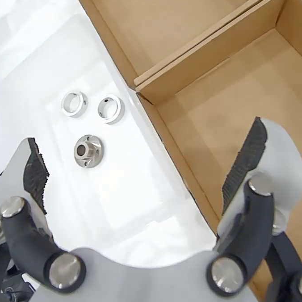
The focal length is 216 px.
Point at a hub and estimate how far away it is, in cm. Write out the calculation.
Pixel: (88, 151)
Opposite edges: (88, 135), (88, 168)
Apparent size = 168 − 135 = 33 px
Physical size ≈ 5.5 cm
Distance = focal length × physical size / apparent size = 216 × 5.5 / 33 = 36.0 cm
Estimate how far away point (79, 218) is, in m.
0.352
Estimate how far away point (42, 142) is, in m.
0.412
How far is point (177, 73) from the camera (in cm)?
28.1
